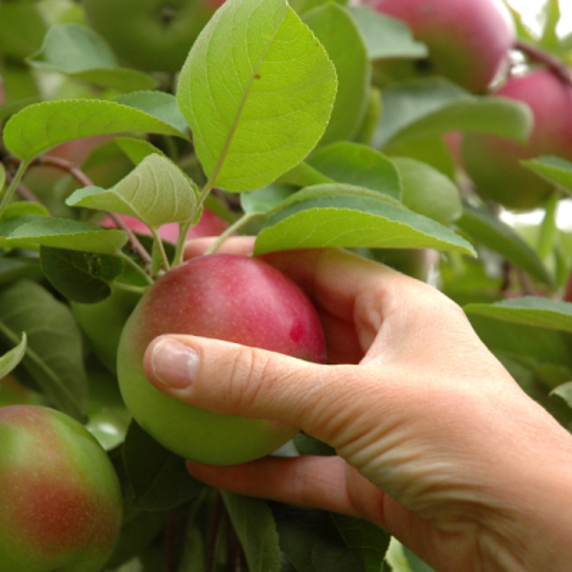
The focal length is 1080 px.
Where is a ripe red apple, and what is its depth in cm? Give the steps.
Pixel: (223, 318)
Endpoints: (170, 449), (256, 259)
Size in the image = √((256 − 170)² + (449 − 259)²) = 209 px
Actual size ≈ 7.0 cm
Depth = focal length × actual size ÷ size in the image = 1080 × 7.0 ÷ 209 = 36.2 cm
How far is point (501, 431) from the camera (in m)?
0.33
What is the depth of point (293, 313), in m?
0.37
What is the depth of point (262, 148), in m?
0.36
